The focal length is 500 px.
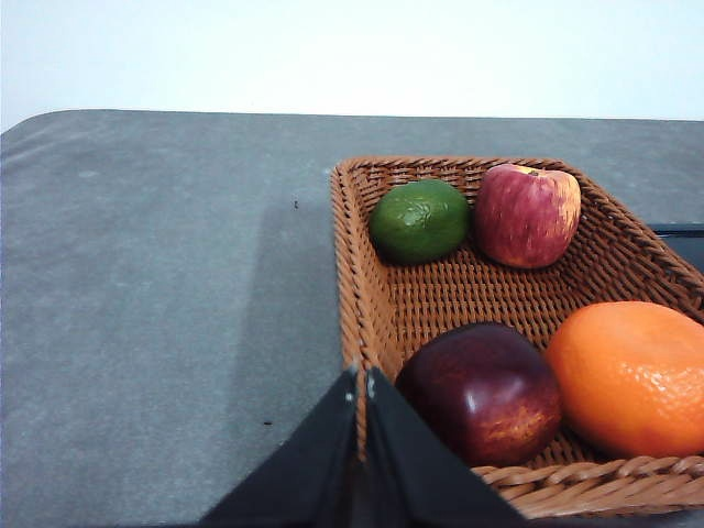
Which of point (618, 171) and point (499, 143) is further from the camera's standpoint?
point (499, 143)

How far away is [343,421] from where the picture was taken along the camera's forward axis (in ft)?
0.319

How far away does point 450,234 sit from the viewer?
348mm

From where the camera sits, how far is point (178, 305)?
0.334m

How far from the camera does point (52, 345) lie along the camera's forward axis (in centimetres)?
29.7

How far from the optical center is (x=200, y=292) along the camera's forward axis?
34.8 centimetres

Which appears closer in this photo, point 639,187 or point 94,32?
point 639,187

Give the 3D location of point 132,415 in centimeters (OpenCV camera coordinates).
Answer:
(-12.0, 7.8, 25.7)

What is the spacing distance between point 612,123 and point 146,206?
643 mm

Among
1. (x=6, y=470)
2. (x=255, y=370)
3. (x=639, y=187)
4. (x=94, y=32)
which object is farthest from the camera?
(x=94, y=32)

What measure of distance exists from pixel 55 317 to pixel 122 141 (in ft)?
1.111

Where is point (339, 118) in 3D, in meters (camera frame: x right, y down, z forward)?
(-0.038, -0.205, 0.708)

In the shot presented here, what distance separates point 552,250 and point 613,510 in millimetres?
195

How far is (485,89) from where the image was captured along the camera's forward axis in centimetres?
70.9

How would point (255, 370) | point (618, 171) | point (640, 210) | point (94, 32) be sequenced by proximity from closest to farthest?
point (255, 370) → point (640, 210) → point (618, 171) → point (94, 32)

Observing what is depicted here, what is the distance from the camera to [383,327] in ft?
0.881

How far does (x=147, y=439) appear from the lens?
0.246 m

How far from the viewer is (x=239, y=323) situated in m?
0.322

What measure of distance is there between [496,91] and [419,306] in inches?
19.53

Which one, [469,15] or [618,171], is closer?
[618,171]

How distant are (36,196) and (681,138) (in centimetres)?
77.5

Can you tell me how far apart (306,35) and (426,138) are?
0.204 m

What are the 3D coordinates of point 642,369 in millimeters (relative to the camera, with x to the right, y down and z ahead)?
(113, 43, 205)
